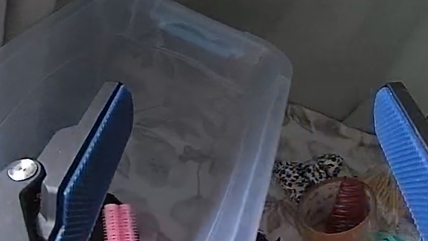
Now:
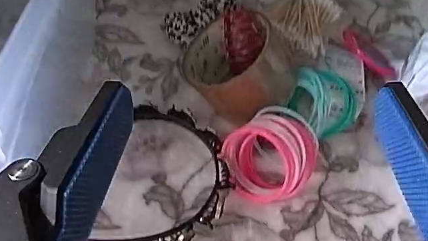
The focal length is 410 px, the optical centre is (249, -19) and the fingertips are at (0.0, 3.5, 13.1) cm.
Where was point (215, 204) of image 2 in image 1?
out of view
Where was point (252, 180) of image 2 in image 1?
out of view
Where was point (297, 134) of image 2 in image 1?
out of view
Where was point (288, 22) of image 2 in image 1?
[375, 192]
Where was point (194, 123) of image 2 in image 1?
out of view
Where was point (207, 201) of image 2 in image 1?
out of view
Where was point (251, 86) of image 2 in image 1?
[348, 240]
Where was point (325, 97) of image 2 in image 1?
out of view
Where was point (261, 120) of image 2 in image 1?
out of view
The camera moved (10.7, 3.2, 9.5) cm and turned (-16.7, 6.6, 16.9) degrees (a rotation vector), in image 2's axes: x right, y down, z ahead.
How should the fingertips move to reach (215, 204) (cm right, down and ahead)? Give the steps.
In image 1: out of view, so can't triangulate
Depth ≈ 26.4 cm
Right of the camera ≈ -2.5 cm
Down from the camera ≈ 16.1 cm
Offset = (right, down, depth) − fingertips = (-2.5, 16.1, 26.4) − (0.0, 3.5, 13.1) = (-2.5, 12.6, 13.3) cm
Between the fingers? no
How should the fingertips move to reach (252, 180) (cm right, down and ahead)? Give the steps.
In image 1: out of view, so can't triangulate
Depth ≈ 28.3 cm
Right of the camera ≈ 0.2 cm
Down from the camera ≈ 15.0 cm
Offset = (right, down, depth) − fingertips = (0.2, 15.0, 28.3) − (0.0, 3.5, 13.1) = (0.2, 11.5, 15.2) cm
Between the fingers? no
